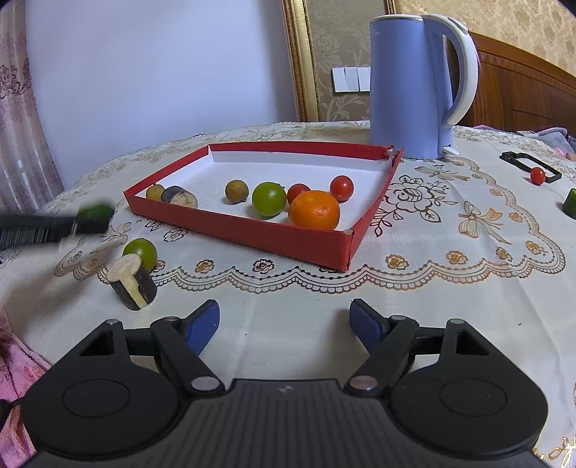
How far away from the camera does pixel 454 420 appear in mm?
38

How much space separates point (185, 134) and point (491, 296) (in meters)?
1.072

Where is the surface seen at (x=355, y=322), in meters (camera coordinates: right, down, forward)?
(0.034, 0.040, 0.124)

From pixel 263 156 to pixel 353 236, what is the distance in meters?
0.259

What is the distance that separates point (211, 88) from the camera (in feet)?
2.837

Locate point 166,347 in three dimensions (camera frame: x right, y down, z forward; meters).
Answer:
(-0.036, 0.032, 0.071)

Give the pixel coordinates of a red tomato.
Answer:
[537, 175]

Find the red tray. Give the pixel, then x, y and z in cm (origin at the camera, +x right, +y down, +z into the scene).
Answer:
(252, 230), at (-2.5, -0.7, 21.4)

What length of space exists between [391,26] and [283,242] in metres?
0.351

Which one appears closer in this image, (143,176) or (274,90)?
(143,176)

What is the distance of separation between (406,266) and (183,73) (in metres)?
1.024

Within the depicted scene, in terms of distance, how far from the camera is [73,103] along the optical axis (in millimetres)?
821

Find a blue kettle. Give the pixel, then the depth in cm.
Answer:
[410, 86], 30.9 cm

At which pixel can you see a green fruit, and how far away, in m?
(269,199), 0.255 m

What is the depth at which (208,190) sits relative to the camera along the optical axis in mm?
351

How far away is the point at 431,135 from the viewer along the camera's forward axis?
1.110 ft

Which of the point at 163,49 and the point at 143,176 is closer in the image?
the point at 143,176

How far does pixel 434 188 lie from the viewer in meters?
0.275

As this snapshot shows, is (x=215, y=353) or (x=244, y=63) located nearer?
(x=215, y=353)

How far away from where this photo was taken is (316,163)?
356 millimetres

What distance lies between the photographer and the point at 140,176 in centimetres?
48.9
